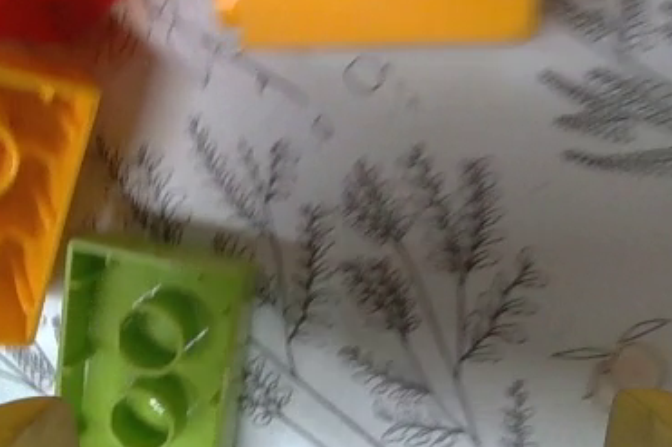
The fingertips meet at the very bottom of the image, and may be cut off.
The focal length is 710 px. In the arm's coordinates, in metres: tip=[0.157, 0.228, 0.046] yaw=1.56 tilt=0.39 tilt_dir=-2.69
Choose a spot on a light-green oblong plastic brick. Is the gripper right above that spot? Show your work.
Light-green oblong plastic brick: at (147, 411)
Spot straight below the gripper: (375, 335)
Error right in the picture ≈ -0.042 m
Error up in the picture ≈ -0.013 m
Picture right, in the arm's axes = (cos(yaw), sin(yaw)) = (cos(1.56), sin(1.56)) = (0.011, 1.000)
Picture up, in the arm's axes = (-sin(yaw), cos(yaw)) = (-1.000, 0.011)
Move = error right × picture right + error up × picture up = -0.042 × (0.011, 1.000) + (-0.013) × (-1.000, 0.011) = (0.013, -0.042) m
Target = tip + move = (0.157, 0.228) + (0.013, -0.042) = (0.170, 0.186) m
Length of the move = √(0.013² + (-0.042)²) = 0.044 m
Lined up (within 0.02 m)? 0.044 ≥ 0.02, so no
